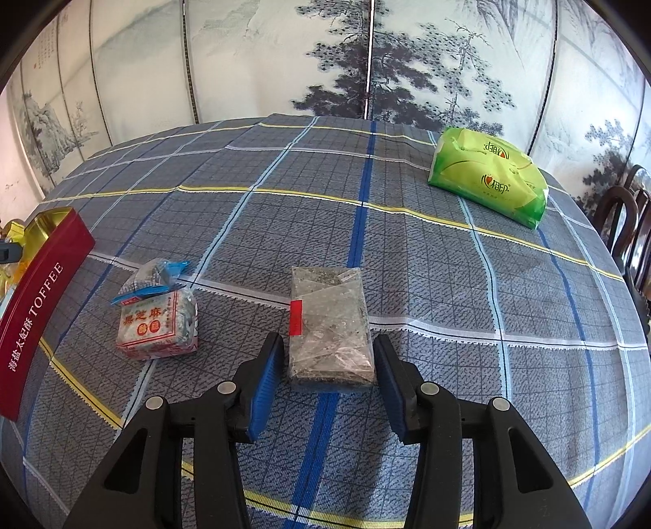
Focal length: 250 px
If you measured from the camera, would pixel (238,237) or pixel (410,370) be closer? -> Pixel (410,370).
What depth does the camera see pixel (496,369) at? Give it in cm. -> 11.5 centimetres.
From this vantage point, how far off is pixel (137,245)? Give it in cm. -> 17.7 centimetres.
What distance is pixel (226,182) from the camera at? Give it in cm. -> 23.6 centimetres.
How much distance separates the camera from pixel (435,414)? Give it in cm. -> 6.3 centimetres.
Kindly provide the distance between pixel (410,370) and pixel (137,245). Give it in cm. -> 22.9 centimetres.
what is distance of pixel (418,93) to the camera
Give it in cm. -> 43.4 centimetres.
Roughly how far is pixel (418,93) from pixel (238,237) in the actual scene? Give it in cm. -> 54.1 centimetres.
